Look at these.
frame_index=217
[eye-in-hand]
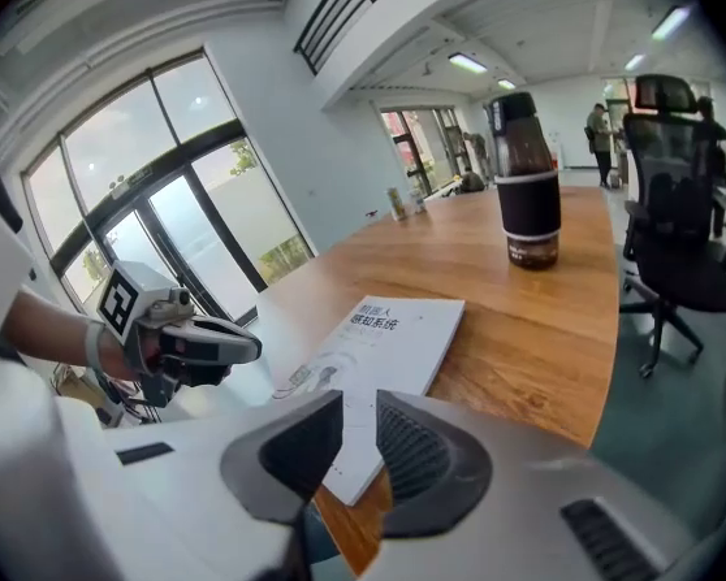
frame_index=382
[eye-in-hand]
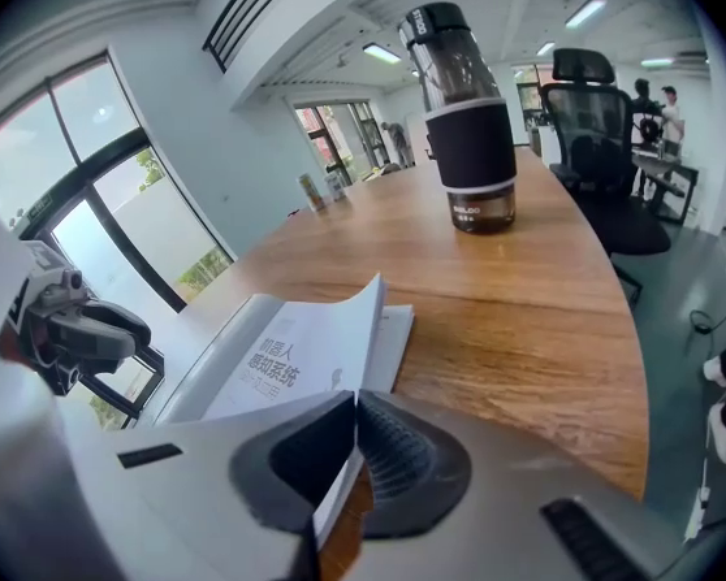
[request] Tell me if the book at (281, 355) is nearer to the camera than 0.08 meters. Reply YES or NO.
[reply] NO
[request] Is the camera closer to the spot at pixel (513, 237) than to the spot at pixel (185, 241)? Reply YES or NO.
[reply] YES
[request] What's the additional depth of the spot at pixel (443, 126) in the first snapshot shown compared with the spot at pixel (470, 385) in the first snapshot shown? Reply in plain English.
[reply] by 4.21 meters
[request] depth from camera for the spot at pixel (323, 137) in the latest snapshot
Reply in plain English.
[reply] The depth is 3.72 meters.
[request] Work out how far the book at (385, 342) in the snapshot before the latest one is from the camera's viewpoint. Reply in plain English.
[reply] 0.26 meters from the camera.
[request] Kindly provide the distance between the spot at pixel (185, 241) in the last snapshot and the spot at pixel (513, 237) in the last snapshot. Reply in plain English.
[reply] Roughly 3.23 meters in a straight line.
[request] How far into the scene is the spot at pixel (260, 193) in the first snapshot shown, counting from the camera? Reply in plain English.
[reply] It's 2.60 meters away.
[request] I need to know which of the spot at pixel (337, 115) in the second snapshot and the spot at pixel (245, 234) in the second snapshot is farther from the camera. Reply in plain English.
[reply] Looks like the spot at pixel (337, 115) in the second snapshot.
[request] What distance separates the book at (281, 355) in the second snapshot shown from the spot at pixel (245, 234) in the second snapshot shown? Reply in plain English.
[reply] I get 2.91 meters.
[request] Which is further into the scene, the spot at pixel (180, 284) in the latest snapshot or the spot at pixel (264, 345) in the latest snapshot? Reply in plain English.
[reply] The spot at pixel (180, 284) in the latest snapshot is the more distant one.
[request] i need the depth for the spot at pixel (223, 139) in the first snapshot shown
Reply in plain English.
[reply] I'd say 2.07 meters.
